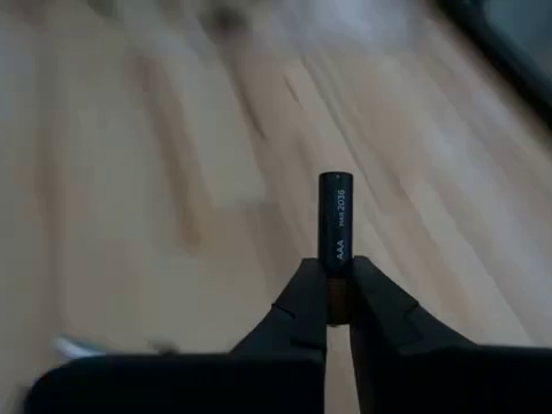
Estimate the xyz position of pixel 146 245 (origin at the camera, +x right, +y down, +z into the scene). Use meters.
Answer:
(-0.080, 0.024, 0.236)

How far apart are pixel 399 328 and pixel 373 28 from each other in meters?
0.38

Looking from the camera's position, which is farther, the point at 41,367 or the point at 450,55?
the point at 450,55

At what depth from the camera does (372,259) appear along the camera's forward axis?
0.786ft

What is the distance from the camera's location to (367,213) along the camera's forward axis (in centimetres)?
25.8

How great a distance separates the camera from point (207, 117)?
0.30 meters

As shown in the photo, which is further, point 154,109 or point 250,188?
point 154,109

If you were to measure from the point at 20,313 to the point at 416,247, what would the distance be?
23.8 cm

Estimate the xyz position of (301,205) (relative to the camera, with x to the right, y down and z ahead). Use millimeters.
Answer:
(18, -1, 258)

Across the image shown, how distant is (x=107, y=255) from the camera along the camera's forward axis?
0.23 m

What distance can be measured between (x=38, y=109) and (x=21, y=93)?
0.02 meters

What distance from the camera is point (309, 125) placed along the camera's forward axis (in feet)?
0.98

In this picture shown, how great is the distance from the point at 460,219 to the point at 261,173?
145 mm

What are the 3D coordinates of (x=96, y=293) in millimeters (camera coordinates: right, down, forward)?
(-102, 50, 218)

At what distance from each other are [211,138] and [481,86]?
252 mm

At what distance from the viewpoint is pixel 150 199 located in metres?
0.25

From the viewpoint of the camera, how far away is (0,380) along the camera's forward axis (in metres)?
0.19

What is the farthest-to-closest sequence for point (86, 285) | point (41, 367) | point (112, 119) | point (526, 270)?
point (112, 119)
point (526, 270)
point (86, 285)
point (41, 367)

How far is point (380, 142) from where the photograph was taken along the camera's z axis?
11.58 inches

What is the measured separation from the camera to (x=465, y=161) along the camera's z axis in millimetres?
289

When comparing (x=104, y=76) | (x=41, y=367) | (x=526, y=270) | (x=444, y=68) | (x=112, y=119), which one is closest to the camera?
(x=41, y=367)

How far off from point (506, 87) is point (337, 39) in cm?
16.5

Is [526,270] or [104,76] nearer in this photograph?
[526,270]
